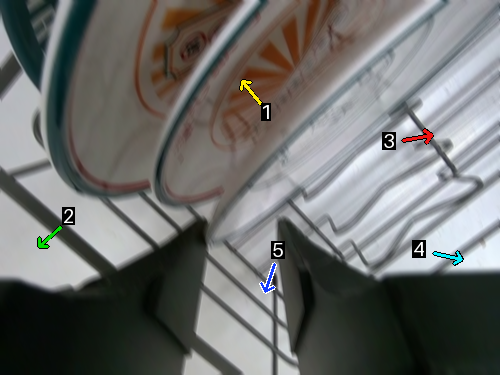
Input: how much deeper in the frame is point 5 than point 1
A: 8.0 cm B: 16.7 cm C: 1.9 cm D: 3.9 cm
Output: B: 16.7 cm
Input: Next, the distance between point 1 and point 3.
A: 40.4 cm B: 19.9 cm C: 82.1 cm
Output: B: 19.9 cm
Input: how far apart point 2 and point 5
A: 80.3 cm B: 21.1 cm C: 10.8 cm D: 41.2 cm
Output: B: 21.1 cm
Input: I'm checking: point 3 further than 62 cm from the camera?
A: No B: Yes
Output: A: No
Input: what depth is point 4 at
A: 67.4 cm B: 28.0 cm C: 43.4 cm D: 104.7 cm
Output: B: 28.0 cm
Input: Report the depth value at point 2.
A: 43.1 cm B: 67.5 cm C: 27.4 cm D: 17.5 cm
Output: C: 27.4 cm
